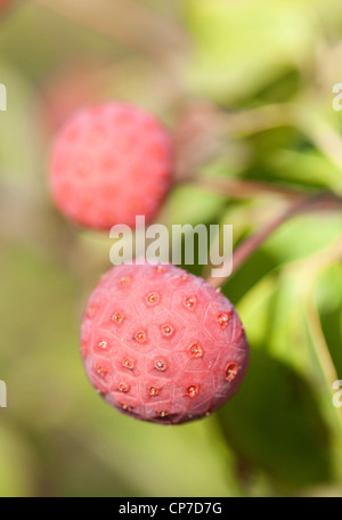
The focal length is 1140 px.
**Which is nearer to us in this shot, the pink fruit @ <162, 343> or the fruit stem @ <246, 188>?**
Closer: the pink fruit

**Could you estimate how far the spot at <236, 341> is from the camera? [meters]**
The camera is 0.138 m from the spot at <236, 341>.

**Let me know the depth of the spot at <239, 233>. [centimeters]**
The depth is 16.8 cm.

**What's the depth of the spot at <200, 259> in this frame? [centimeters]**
17.1 cm.

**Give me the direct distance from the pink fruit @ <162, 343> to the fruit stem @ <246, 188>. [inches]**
roughly 1.7 in

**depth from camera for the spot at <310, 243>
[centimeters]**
The spot at <310, 243> sits about 16.9 cm away.

